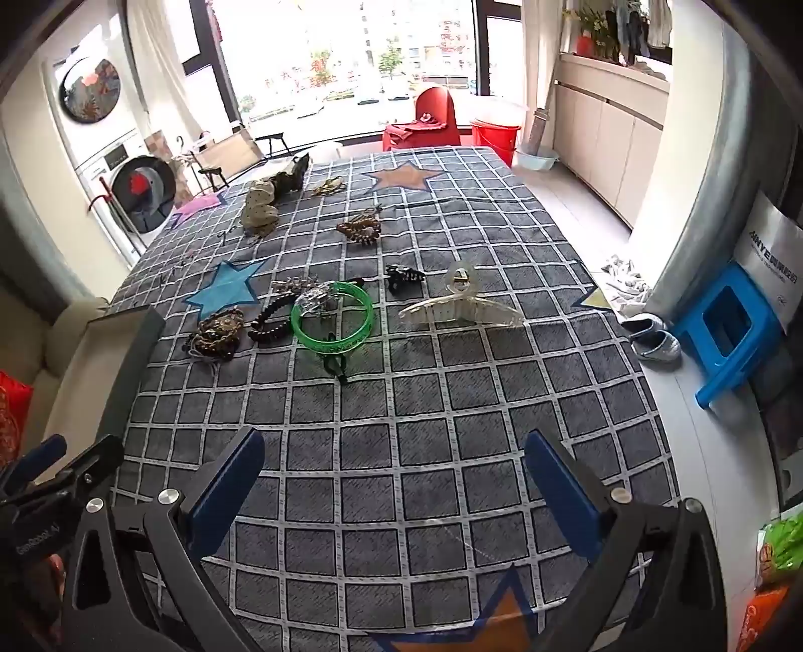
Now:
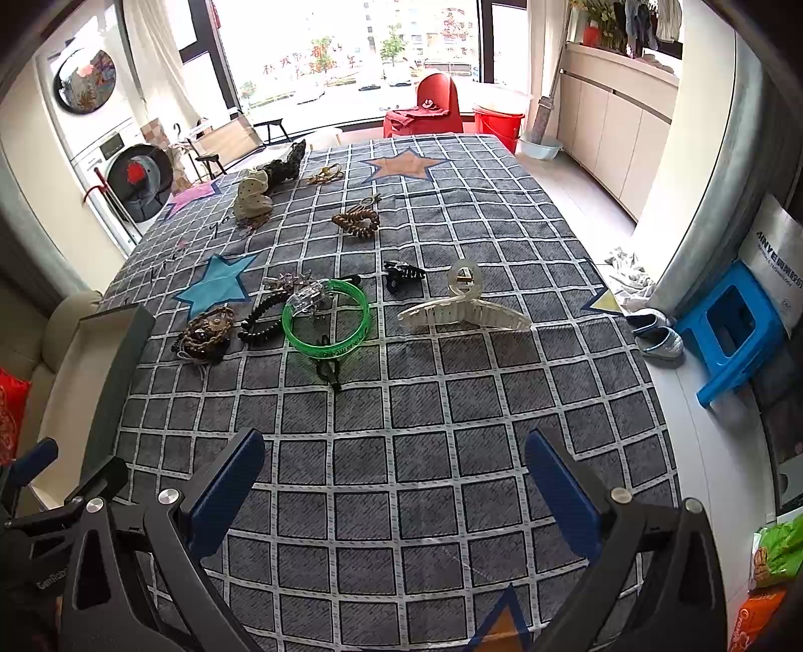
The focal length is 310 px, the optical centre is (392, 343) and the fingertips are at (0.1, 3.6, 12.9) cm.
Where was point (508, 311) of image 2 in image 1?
[502, 307]
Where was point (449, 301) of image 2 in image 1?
[447, 299]
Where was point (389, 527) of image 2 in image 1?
[393, 509]
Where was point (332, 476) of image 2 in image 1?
[339, 461]
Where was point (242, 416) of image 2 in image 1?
[251, 408]
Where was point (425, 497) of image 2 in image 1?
[427, 480]
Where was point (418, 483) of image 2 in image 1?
[420, 467]
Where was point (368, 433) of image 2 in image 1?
[372, 420]
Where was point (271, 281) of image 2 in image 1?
[280, 284]
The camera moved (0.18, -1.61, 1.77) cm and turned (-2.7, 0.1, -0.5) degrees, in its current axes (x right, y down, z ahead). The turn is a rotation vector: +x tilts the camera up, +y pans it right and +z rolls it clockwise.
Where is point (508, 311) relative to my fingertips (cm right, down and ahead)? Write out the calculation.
Match in image 1: (502, 307)
Lens distortion: small
Without the rotation = (502, 307) rotated by (2.7, -0.1, 0.5) degrees = (502, 293)
Shift in y = 293 − 311 = -18 px
Pixels from centre = 293 − 343 = -50 px
Depth = (focal length × move down − pixels from centre × move ahead) ÷ shift = (310 × (-1.61) − (-50) × 1.77) ÷ (-18) = (-499.1 − (-88.5)) ÷ (-18) = -410.6 ÷ (-18) = 22.8 cm
Right of the camera ≈ 9.0 cm
Down from the camera ≈ -2.5 cm
From the fingertips = (right, down, depth) − fingertips = (9.0, -2.5, 22.8) − (0.1, 3.6, 12.9) = (8.9, -6.1, 9.9) cm
If I closed now, would that point be between the fingertips? no
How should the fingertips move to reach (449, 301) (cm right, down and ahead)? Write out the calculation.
Match in image 1: (447, 299)
Lens distortion: small
Without the rotation = (447, 299) rotated by (2.7, -0.1, 0.5) degrees = (447, 284)
Shift in y = 284 − 301 = -17 px
Pixels from centre = 284 − 343 = -59 px
Depth = (focal length × move down − pixels from centre × move ahead) ÷ shift = (310 × (-1.61) − (-59) × 1.77) ÷ (-17) = (-499.1 − (-104.43)) ÷ (-17) = -394.67 ÷ (-17) = 23.2 cm
Right of the camera = (x − centre x) × depth ÷ focal length = (449 − 392) × 23.2 ÷ 310 = 4.3 cm
Down from the camera = (y − centre y) × depth ÷ focal length = (301 − 343) × 23.2 ÷ 310 = -3.1 cm
From the fingertips = (right, down, depth) − fingertips = (4.3, -3.1, 23.2) − (0.1, 3.6, 12.9) = (4.2, -6.7, 10.3) cm
If I closed now, would that point be between the fingertips? no
